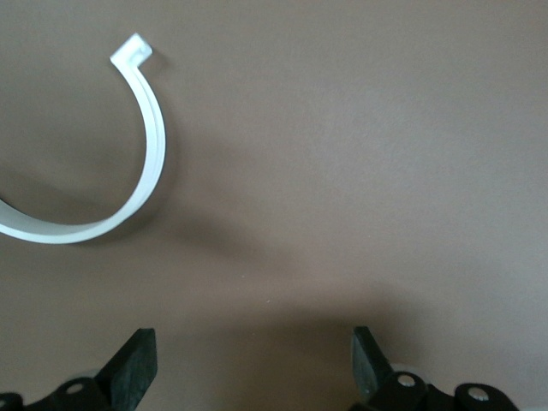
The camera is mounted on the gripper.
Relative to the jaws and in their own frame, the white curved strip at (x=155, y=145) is 0.078 m left, 0.102 m up and 0.085 m forward.
